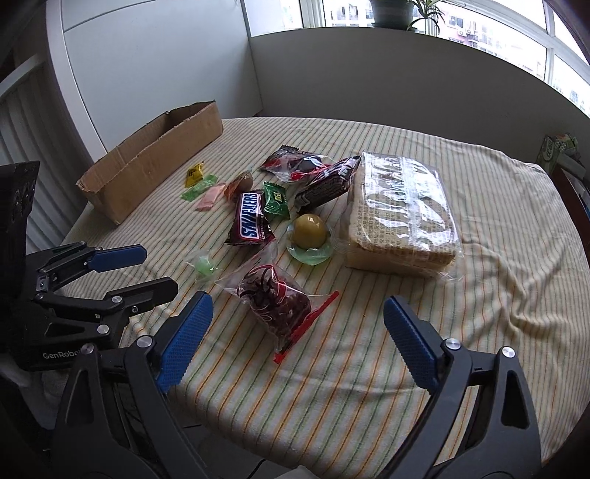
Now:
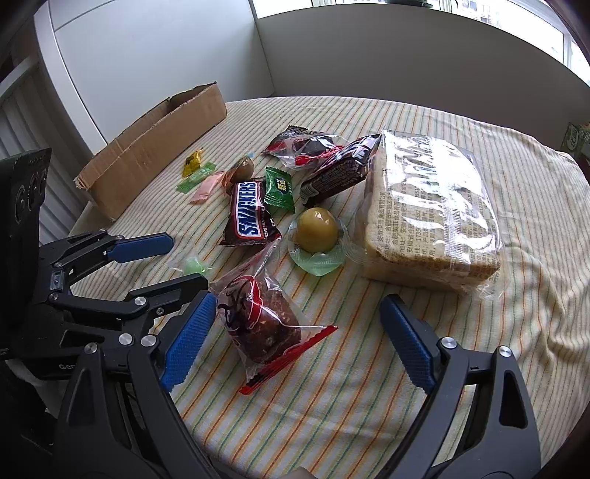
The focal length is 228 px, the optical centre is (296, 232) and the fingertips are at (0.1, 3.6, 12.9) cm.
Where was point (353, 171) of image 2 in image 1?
[338, 185]
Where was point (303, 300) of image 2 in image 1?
[300, 286]
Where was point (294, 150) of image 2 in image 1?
[289, 167]
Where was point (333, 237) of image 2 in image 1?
[323, 236]
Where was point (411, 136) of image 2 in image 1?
[386, 156]
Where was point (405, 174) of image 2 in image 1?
[379, 186]
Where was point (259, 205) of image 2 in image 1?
[259, 213]
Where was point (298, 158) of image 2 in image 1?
[293, 174]
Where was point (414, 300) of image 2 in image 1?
[388, 283]
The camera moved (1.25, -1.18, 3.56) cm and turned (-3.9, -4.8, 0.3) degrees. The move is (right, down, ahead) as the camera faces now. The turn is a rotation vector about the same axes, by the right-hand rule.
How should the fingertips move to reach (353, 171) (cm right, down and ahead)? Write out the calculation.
In image 1: (338, 185)
Lens distortion: small
With the camera's turn undone = (338, 185) rotated by (3.9, 4.8, -0.3) degrees = (359, 167)
Disparity in x = 359 − 353 = 6 px, too small to triangulate
Estimated depth ≈ 12.4 cm
Right of the camera ≈ 3.2 cm
Down from the camera ≈ -3.5 cm
Offset = (right, down, depth) − fingertips = (3.2, -3.5, 12.4) − (0.1, 3.6, 12.9) = (3.1, -7.1, -0.5) cm
Between the fingers? no
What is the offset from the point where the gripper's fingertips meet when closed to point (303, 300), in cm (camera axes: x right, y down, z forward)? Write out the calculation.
In image 1: (300, 286)
Lens distortion: small
With the camera's turn undone = (300, 286) rotated by (3.9, 4.8, -0.3) degrees = (319, 270)
Disparity in y = 270 − 300 = -30 px
Pixels from centre = 270 − 232 = 38 px
Depth = (focal length × move down − pixels from centre × move ahead) / disparity = (228 × (-1.18) − 38 × 3.56) / (-30) = (-269.04 − 135.28) / (-30) = -404.32 / (-30) = 13.5 cm
Right of the camera ≈ 0.4 cm
Down from the camera ≈ 4.2 cm
Offset = (right, down, depth) − fingertips = (0.4, 4.2, 13.5) − (0.1, 3.6, 12.9) = (0.3, 0.6, 0.6) cm
Between the fingers? yes
